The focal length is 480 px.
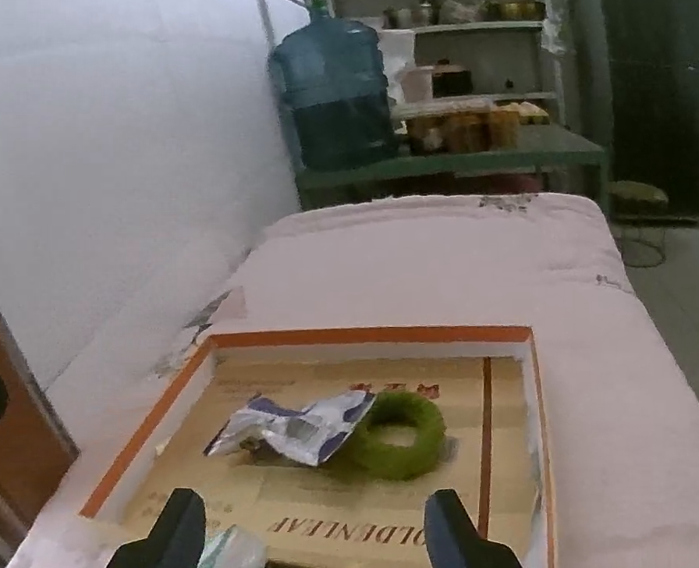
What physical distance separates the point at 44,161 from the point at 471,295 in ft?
1.49

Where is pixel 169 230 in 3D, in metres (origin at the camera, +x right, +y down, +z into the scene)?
(-0.236, -0.077, 0.610)

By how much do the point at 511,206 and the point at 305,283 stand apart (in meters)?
0.34

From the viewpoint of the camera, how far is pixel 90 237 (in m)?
0.45

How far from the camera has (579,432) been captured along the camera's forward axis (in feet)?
1.00

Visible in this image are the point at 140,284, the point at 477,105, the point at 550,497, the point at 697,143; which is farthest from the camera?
the point at 697,143

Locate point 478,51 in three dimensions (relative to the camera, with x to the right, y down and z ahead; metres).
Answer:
(0.640, -1.178, 2.144)

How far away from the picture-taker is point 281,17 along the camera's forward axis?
127.2cm

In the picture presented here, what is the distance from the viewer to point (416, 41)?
2.15 meters

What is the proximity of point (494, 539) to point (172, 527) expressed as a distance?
8.37 inches

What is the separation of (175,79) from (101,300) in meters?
0.39

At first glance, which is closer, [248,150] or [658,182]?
[248,150]

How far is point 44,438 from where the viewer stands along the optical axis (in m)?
0.34

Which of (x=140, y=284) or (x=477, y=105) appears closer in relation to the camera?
(x=140, y=284)

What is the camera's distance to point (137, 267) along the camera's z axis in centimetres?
52.8

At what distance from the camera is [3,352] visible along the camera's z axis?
0.32m

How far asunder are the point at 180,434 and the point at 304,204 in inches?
37.05

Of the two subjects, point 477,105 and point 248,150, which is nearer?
point 248,150

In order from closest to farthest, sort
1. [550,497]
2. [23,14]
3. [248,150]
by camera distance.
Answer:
1. [550,497]
2. [23,14]
3. [248,150]

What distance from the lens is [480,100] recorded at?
1158mm

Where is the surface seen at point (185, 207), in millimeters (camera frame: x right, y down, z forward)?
(-232, -116, 660)

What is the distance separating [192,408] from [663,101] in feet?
7.44

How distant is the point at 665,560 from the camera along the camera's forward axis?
19.9cm
